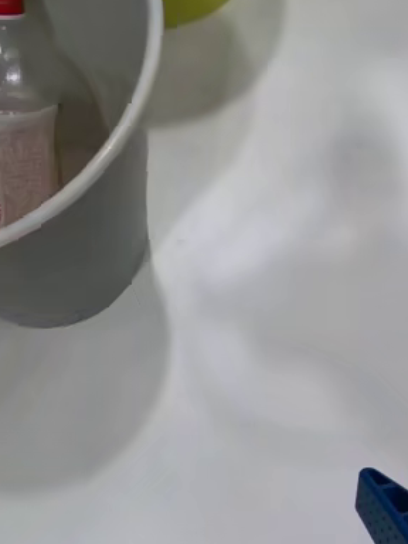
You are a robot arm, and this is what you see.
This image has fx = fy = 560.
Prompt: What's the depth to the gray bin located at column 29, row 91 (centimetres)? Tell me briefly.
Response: Depth: 32.2 cm.

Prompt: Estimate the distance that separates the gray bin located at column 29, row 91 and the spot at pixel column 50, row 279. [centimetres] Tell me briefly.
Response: My estimate is 12.0 cm.

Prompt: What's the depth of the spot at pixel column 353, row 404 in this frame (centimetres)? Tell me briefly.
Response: About 41.1 cm.

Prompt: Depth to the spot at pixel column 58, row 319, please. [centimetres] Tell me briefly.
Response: Roughly 38.2 cm from the viewpoint.

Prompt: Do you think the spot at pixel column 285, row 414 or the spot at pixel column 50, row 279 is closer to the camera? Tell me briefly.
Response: the spot at pixel column 50, row 279

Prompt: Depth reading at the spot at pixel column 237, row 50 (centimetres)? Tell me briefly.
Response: Around 49.7 cm.

